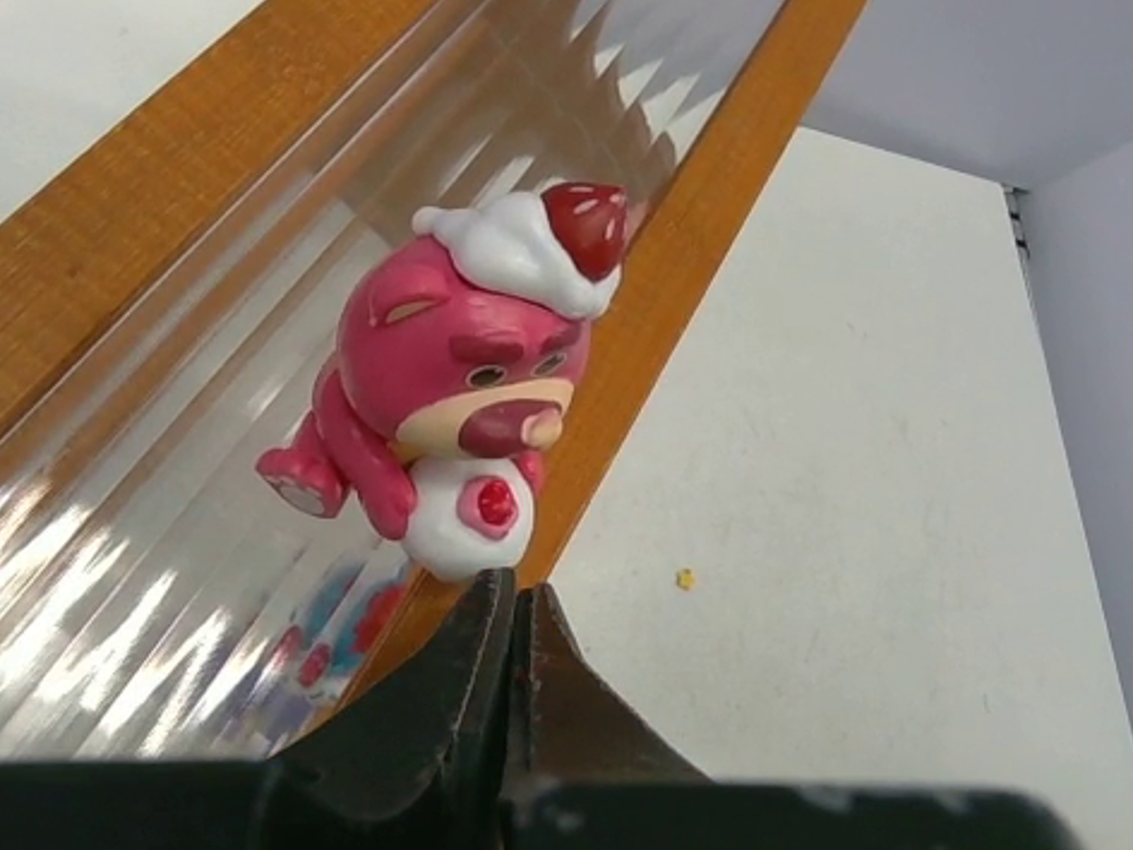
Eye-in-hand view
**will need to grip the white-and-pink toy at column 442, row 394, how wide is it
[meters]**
About 0.033 m.

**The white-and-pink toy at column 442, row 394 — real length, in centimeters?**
About 5.6 cm.

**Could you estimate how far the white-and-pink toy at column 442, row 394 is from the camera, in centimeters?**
About 12.7 cm.

